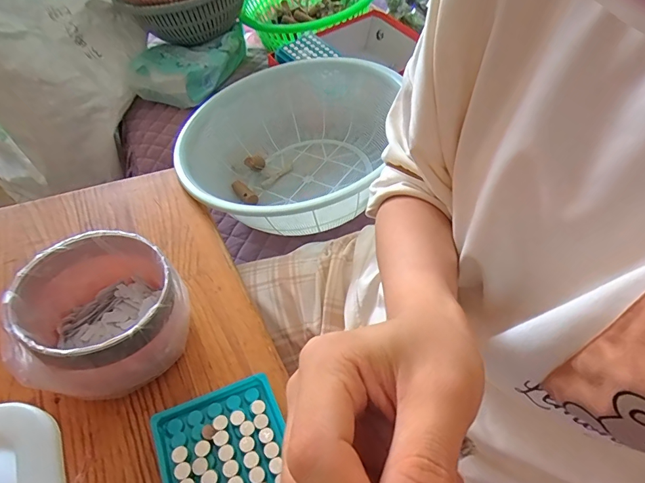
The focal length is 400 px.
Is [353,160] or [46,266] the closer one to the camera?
[46,266]

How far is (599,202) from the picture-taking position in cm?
19.4

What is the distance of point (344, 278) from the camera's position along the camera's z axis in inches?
17.55

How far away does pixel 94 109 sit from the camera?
0.698 metres

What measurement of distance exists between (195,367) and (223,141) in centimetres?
37.9

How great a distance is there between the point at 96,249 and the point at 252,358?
16.8 cm

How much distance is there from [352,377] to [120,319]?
0.991 ft

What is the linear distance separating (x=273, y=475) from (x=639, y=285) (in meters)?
0.255

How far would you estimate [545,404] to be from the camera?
0.787 feet

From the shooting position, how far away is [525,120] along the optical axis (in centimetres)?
20.9

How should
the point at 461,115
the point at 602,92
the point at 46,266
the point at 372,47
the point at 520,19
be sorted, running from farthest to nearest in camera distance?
the point at 372,47 → the point at 46,266 → the point at 461,115 → the point at 520,19 → the point at 602,92

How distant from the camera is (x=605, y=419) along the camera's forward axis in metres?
0.194

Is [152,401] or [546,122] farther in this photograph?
[152,401]

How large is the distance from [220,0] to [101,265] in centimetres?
59.6

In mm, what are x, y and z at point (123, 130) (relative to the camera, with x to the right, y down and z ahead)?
(-387, -216, 777)

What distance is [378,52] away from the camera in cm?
96.3

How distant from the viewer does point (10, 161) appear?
0.787 m

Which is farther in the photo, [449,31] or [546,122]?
[449,31]

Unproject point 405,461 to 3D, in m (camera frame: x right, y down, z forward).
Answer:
(0.023, 0.062, 0.112)

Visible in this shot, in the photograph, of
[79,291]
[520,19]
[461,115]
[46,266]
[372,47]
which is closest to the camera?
[520,19]

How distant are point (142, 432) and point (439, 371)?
281 mm

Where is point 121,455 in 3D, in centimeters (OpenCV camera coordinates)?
(-15.5, 16.5, 30.5)

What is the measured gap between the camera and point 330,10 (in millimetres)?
939
